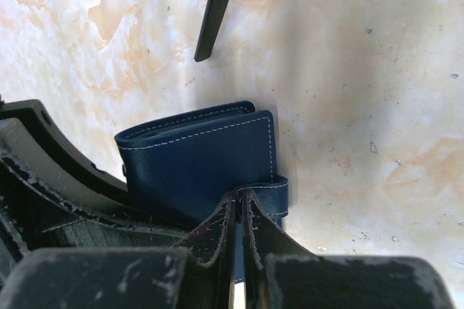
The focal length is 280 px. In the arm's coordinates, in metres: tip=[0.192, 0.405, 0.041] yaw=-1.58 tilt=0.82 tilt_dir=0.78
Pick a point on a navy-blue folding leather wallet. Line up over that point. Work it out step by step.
Navy-blue folding leather wallet: at (197, 153)
Going straight down, the gripper lands at: (264, 179)
Gap right in the picture: about -0.009 m
Gap up in the picture: about 0.026 m
Picture right, in the arm's axes = (cos(yaw), sin(yaw)) = (cos(-1.58), sin(-1.58)) = (-0.009, -1.000)
Picture up, in the arm's axes = (-sin(yaw), cos(yaw)) = (1.000, -0.009)
Move = gap right * picture right + gap up * picture up = -0.009 * (-0.009, -1.000) + 0.026 * (1.000, -0.009) = (0.026, 0.009) m
New position = tip + move = (0.192, 0.405) + (0.026, 0.009) = (0.218, 0.414) m
Length of the move = sqrt(0.026^2 + 0.009^2) = 0.028 m
Lined up to begin with (within 0.02 m)? 0.028 >= 0.02, so no
